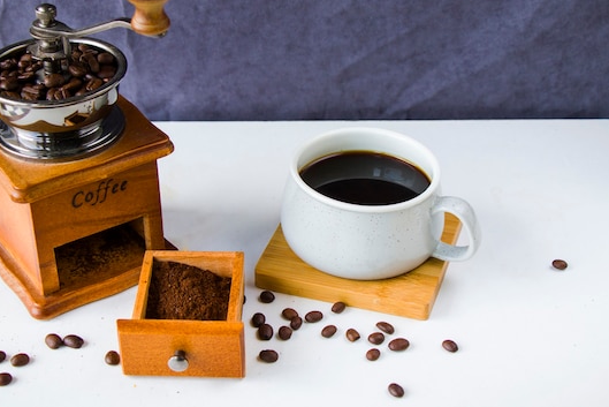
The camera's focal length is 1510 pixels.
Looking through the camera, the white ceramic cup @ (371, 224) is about 87.6 centimeters away.
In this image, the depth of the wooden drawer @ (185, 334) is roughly 83.3 centimeters.
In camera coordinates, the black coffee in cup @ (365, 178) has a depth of 93.2 centimeters.
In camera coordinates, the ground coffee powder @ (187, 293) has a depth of 86.2 centimeters.
